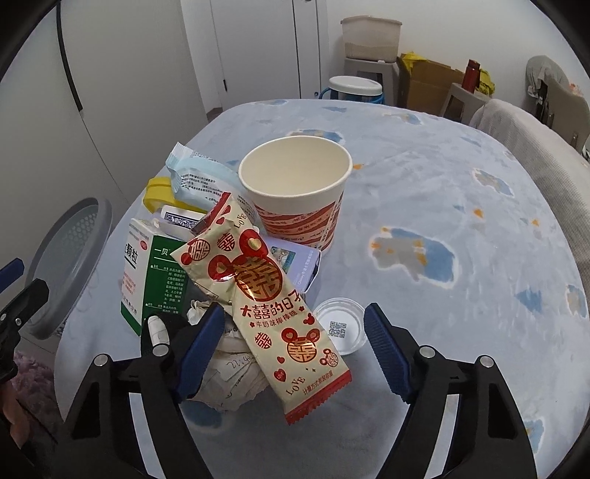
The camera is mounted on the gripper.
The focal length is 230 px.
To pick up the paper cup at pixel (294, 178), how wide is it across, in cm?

~6.6 cm

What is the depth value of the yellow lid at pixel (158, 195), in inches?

~6.3 in

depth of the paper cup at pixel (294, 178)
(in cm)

~15.5 cm

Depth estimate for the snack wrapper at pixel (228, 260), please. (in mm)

~114 mm

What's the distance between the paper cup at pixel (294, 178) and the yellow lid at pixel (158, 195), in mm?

~112 mm

